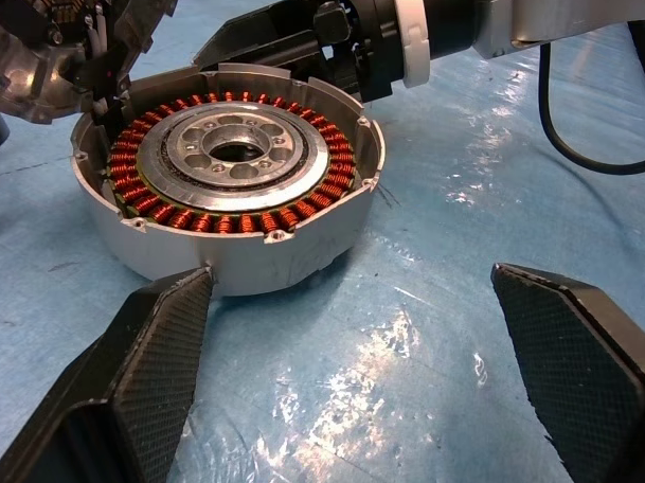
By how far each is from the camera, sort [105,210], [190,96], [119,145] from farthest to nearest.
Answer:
[190,96] > [119,145] > [105,210]

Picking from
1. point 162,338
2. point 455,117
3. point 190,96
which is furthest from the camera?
point 455,117

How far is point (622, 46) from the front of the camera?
433 mm

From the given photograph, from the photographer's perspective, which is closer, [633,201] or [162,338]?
[162,338]

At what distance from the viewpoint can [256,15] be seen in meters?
0.164

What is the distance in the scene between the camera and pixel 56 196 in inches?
5.73

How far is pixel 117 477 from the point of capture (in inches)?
2.43

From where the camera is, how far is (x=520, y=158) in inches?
8.47

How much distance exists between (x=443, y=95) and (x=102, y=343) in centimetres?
24.6

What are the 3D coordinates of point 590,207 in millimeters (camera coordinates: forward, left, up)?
(191, -124, 16)

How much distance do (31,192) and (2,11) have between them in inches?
2.91

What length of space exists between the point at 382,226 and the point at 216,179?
68mm

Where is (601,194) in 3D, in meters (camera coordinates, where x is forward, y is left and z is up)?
(0.202, -0.136, 0.023)

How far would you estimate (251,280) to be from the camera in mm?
108

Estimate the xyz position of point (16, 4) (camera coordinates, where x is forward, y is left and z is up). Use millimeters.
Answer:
(91, 68, 53)

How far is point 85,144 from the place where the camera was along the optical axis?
117 millimetres

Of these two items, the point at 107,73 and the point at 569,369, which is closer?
the point at 569,369

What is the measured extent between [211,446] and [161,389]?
0.093 feet

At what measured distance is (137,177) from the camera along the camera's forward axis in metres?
0.115

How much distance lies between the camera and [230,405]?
0.327 ft

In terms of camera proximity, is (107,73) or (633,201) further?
(633,201)

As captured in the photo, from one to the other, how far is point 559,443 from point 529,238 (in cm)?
10.3

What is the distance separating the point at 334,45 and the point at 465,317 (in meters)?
0.111
